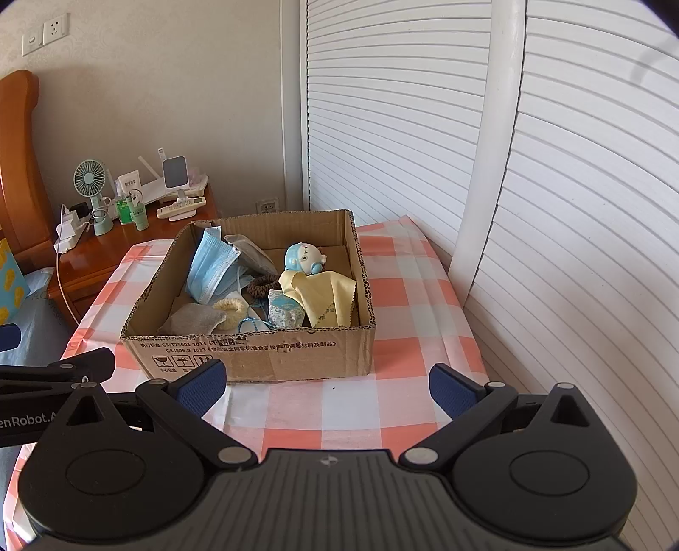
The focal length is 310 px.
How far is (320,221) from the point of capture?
0.473 meters

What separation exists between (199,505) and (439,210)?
54.2cm

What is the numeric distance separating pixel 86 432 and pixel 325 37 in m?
0.920

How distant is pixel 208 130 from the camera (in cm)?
86.7

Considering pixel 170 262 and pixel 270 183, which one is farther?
pixel 270 183

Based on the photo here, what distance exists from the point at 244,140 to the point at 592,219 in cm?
99.1

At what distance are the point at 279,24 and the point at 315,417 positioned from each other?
106.4cm

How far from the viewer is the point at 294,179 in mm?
1084

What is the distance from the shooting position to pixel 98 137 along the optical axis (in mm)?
698

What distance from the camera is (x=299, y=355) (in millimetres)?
289

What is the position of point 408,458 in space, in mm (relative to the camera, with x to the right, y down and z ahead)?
(16, 33, 55)

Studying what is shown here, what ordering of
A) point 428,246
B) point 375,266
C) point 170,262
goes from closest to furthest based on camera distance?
point 170,262
point 375,266
point 428,246

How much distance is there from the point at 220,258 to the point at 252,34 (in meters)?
0.829

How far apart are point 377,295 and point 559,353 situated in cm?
25.5

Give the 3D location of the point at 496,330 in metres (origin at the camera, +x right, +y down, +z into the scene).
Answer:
(0.242, 0.056, 0.405)

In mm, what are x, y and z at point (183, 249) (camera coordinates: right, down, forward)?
(-212, -62, 428)

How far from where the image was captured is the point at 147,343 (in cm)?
26.8

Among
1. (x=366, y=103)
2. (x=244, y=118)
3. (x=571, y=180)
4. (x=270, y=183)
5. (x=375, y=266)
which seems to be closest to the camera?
(x=571, y=180)

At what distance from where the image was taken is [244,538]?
0.036 m

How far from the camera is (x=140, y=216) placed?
0.680 m

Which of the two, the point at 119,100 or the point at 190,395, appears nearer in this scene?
the point at 190,395

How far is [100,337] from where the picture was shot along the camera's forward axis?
1.176 feet

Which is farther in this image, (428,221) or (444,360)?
(428,221)
